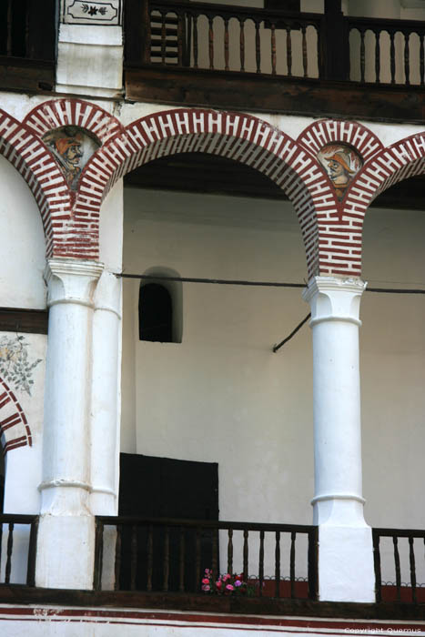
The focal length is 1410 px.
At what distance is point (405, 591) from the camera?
1579 centimetres

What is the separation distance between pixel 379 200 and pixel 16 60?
5.12m

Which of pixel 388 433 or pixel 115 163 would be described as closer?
pixel 115 163

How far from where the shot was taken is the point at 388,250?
1747 cm

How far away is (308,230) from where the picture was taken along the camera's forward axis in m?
14.6

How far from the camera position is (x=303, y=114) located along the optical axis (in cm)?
1470

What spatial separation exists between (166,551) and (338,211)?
3871 mm

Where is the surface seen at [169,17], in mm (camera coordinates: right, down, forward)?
(-483, -3396, 15977)

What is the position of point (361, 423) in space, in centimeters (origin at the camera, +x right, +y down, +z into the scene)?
(176, 124, 1669)

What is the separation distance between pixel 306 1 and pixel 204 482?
6261mm

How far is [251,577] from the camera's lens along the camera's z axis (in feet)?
51.4

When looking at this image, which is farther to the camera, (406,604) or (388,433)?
(388,433)

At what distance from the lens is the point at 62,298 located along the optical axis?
13797 millimetres

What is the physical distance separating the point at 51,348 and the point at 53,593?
2401mm

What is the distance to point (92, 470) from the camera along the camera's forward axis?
1355 cm

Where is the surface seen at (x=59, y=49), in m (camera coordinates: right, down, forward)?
(-1.57, -2.75, 14.49)

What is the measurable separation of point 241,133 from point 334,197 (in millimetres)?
1163

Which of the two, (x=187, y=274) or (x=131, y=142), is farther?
(x=187, y=274)

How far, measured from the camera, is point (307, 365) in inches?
664

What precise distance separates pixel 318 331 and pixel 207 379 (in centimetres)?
262

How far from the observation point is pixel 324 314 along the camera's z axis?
14.2 meters
